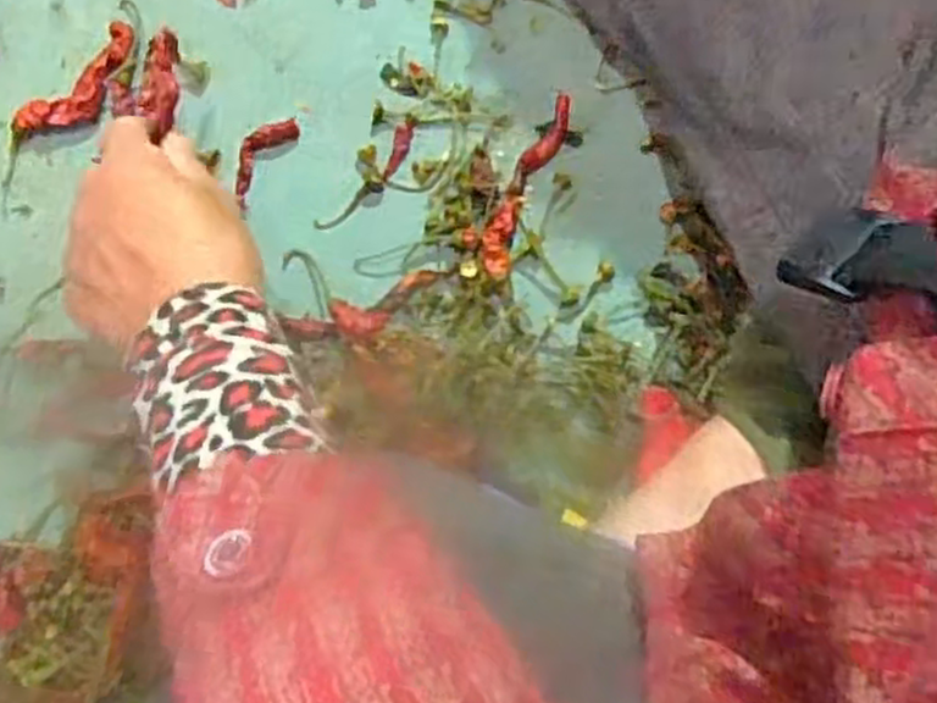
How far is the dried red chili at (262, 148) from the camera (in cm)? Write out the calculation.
Opposite edges: (296, 119), (236, 198)
Real size ≈ 5.0 cm
Apparent size = √((296 - 236)² + (198 - 119)²) = 99 px
Focal length ≈ 940 px
Depth = focal length · real size / apparent size = 940 · 5.0 / 99 = 47.5 cm
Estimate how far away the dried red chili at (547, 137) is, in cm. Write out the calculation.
Opposite edges: (571, 99), (521, 178)
Real size ≈ 4.8 cm
Apparent size = √((571 - 521)² + (178 - 99)²) = 93 px
Depth = focal length · real size / apparent size = 940 · 4.8 / 93 = 48.5 cm
